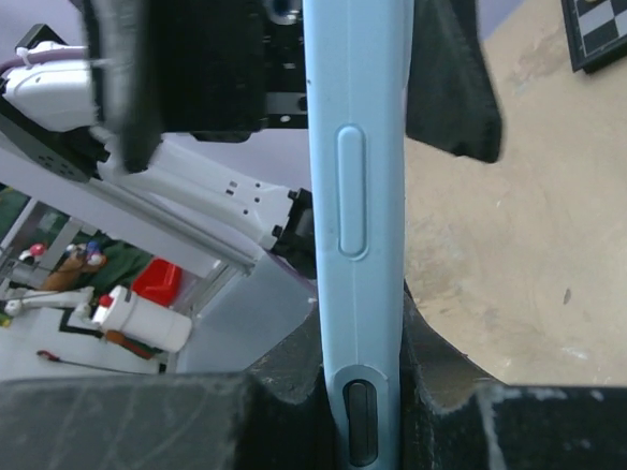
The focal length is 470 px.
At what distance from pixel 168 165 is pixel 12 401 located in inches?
19.31

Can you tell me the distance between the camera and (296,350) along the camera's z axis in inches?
3.62

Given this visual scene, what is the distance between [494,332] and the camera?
1.376 feet

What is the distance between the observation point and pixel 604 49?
0.446 meters

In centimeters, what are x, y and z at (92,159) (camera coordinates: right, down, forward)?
(-21.3, -7.4, 48.4)

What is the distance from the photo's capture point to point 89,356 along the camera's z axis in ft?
9.903

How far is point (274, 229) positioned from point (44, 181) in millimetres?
626

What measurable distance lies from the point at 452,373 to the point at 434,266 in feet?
1.525

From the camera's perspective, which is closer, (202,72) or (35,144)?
(202,72)

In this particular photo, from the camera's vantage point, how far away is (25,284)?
1161 mm

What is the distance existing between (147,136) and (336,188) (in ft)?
0.255

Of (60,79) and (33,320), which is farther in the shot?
(33,320)

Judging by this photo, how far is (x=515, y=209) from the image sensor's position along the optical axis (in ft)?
1.540

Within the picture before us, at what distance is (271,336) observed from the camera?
29.02 inches

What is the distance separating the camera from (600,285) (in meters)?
0.357

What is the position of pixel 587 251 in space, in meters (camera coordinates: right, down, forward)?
(0.240, 0.015, 0.380)

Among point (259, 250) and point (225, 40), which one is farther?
point (259, 250)

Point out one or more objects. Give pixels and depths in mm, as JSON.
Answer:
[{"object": "light-blue phone case", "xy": [352, 186], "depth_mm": 64}]
